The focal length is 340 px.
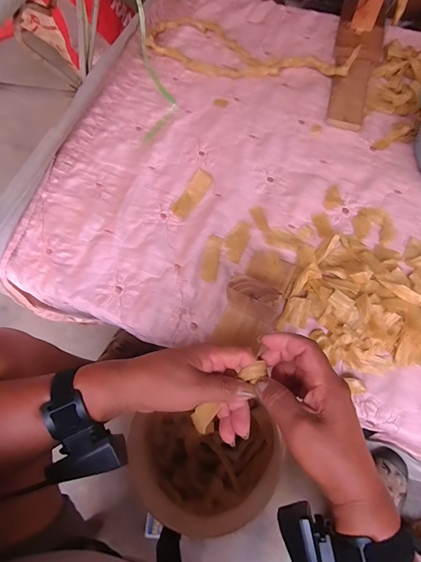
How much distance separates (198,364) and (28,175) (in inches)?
17.90

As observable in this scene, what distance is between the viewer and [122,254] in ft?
1.775

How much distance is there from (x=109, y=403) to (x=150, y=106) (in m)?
0.557

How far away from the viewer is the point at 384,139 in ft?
1.978

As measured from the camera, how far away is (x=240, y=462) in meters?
0.625

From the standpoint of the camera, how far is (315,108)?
24.61 inches

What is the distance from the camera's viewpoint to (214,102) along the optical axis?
2.130ft

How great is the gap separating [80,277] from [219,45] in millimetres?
553

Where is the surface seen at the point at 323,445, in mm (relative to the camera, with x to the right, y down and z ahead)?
(91, 131, 273)

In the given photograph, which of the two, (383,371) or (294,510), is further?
(383,371)

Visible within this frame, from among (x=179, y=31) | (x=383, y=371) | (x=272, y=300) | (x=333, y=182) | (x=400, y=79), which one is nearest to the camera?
(x=272, y=300)

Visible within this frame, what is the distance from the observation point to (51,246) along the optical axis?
1.799ft

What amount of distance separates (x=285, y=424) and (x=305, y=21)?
810 millimetres

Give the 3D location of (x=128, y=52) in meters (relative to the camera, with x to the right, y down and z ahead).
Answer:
(-0.166, -0.462, 0.693)

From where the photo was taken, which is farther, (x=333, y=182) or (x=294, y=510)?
(x=333, y=182)

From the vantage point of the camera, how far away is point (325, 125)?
61.0 cm

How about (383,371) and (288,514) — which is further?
(383,371)

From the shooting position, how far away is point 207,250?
1.745 ft

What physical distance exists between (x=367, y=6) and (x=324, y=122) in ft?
0.742

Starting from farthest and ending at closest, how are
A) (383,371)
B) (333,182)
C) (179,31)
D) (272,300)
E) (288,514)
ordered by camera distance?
(179,31) > (333,182) > (383,371) > (272,300) > (288,514)

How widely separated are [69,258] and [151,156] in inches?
9.07

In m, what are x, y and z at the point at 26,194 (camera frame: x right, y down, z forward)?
(-0.306, -0.144, 0.568)

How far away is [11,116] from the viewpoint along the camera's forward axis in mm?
1273
